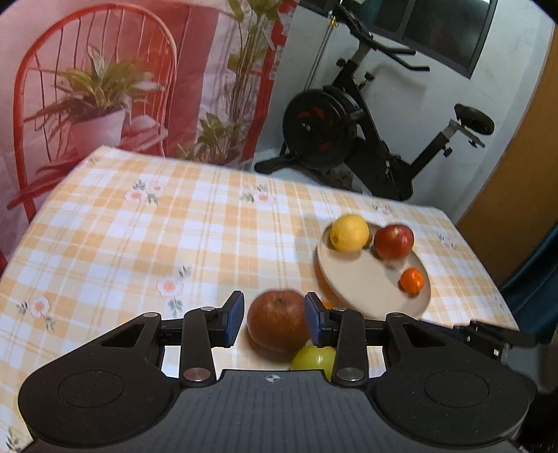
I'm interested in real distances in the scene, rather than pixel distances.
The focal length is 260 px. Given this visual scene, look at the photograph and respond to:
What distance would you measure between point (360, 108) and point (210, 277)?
3.994ft

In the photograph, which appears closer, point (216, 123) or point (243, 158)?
point (216, 123)

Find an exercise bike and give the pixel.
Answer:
[349,122]

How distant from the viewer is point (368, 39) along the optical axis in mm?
809

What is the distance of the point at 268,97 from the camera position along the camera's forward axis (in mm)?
937

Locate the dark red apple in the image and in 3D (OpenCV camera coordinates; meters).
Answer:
(277,321), at (0.004, 0.076, 0.225)

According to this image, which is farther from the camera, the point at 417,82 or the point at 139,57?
the point at 417,82

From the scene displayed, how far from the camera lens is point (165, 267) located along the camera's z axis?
0.962ft

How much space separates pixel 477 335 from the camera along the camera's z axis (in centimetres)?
17.7

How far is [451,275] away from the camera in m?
0.428

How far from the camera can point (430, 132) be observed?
1.176 metres

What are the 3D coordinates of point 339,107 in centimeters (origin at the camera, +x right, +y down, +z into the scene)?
(33.8, -66.1, 119.4)

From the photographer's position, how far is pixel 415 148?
1275 millimetres

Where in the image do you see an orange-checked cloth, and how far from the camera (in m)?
(174, 230), 0.340 m

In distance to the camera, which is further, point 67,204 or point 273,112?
point 273,112

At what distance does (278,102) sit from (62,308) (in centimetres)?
154.3

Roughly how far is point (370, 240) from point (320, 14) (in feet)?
5.064

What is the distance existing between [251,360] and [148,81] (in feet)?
1.969

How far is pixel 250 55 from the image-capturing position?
70.6 centimetres

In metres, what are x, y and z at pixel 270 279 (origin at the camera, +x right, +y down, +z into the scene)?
(-0.004, 0.054, 0.325)
